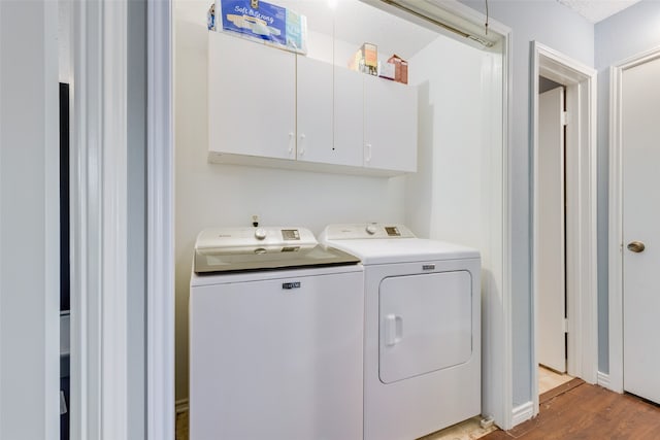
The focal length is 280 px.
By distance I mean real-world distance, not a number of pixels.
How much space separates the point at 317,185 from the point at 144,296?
1488 millimetres

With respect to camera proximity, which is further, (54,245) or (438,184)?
(438,184)

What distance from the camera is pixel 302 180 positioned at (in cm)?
205

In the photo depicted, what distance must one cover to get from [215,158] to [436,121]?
1615 mm

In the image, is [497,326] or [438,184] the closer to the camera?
[497,326]

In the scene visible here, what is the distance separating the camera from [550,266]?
7.14ft

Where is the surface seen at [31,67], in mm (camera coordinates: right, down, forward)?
(-637, -326, 591)

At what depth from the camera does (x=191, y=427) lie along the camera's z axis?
1.04 metres

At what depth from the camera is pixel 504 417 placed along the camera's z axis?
5.15 ft

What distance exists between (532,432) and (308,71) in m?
2.46

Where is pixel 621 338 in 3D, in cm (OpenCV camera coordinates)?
(195, 80, 186)

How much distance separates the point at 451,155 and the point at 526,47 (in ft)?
2.36

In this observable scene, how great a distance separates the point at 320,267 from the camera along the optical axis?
129cm

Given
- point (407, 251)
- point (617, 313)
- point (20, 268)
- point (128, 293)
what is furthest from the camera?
point (617, 313)

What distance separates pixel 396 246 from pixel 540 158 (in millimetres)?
1563

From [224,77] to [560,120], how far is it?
7.83 feet

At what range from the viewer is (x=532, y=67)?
166 cm

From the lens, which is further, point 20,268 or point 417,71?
point 417,71

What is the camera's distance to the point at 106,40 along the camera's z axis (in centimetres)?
65

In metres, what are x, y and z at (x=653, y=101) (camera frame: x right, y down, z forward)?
(2.00, -0.73, 1.71)

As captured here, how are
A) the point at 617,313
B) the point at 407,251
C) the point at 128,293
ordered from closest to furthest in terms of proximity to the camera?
1. the point at 128,293
2. the point at 407,251
3. the point at 617,313

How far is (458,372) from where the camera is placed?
156cm

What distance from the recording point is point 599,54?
1963mm
